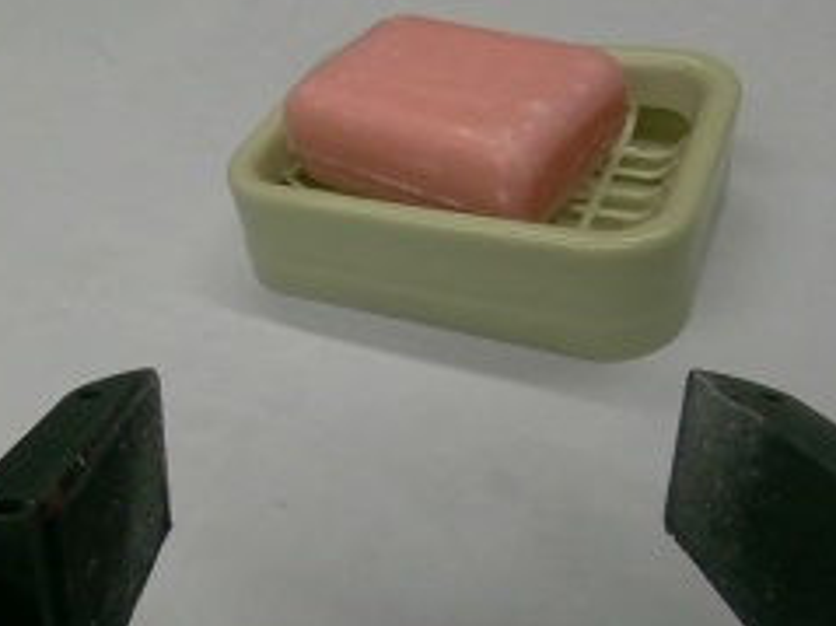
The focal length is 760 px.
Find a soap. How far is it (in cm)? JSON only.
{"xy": [452, 117], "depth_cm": 17.9}
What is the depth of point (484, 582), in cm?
15.2
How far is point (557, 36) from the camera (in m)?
0.281
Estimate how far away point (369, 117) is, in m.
0.187
